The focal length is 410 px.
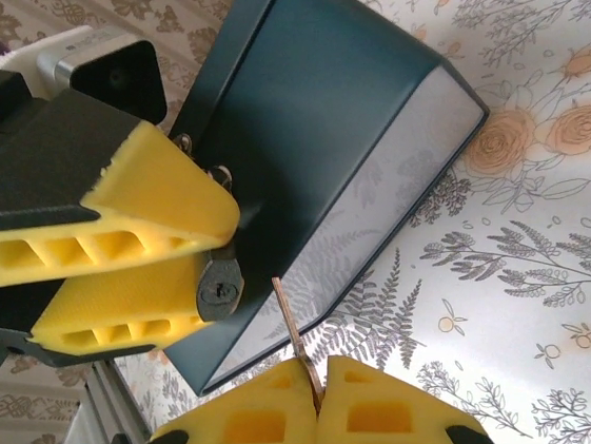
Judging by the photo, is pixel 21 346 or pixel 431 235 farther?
pixel 431 235

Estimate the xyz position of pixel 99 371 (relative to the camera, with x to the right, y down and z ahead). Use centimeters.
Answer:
(-29.4, 22.5, 62.4)

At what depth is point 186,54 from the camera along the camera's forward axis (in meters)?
0.70

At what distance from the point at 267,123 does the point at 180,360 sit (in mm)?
108

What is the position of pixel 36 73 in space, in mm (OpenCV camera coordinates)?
(-100, -57, 161)

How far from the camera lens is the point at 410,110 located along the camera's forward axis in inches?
5.01

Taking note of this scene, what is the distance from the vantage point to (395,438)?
0.195 ft

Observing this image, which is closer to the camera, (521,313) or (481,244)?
(521,313)

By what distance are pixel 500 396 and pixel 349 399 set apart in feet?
0.47

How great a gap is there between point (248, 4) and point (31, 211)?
3.84 inches

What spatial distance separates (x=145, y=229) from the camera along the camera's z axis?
0.347ft

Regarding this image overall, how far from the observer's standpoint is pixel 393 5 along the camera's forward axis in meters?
0.35

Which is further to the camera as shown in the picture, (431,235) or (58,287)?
(431,235)

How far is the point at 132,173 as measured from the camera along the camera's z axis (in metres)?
0.11

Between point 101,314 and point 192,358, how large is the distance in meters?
0.05

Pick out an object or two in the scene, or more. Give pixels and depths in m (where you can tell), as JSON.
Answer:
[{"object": "thin key", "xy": [293, 329]}, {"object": "padlock", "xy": [219, 283], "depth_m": 0.123}]

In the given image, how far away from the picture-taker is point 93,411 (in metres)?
0.58

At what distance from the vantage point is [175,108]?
2.306 ft
